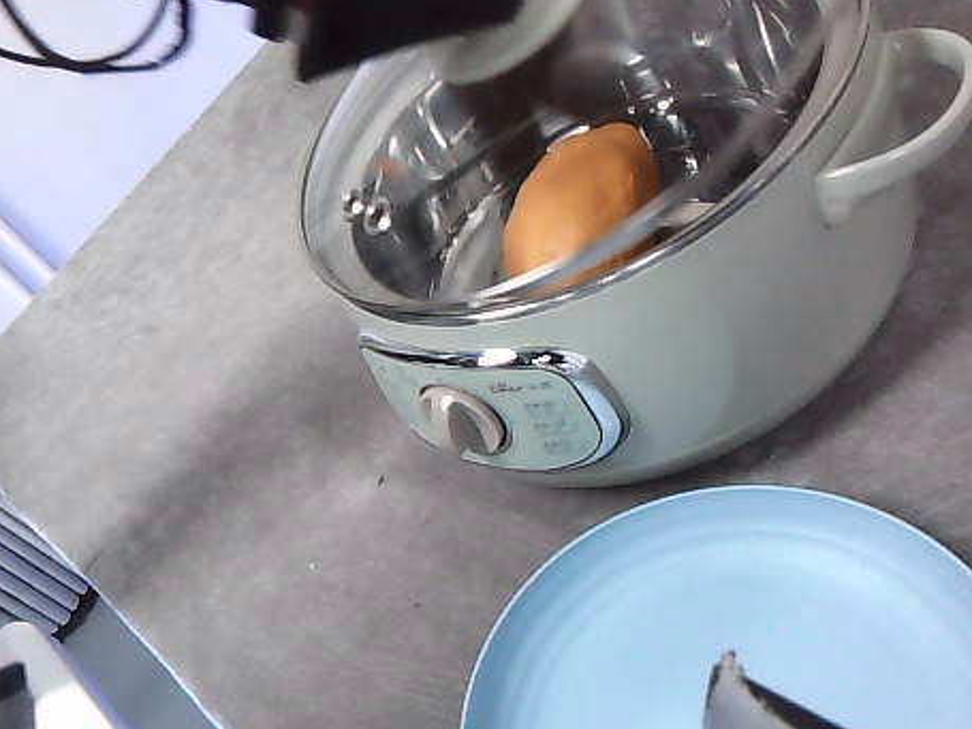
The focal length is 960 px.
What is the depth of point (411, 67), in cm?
43.4
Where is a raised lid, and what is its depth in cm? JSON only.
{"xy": [528, 120], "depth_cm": 46.5}
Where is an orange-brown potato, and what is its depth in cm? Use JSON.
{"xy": [579, 197], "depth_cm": 40.5}
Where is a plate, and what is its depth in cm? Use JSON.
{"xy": [614, 721], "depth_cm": 38.4}
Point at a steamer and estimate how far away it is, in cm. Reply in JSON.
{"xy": [680, 379], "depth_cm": 36.5}
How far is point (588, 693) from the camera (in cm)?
39.5
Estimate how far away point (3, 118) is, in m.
1.345
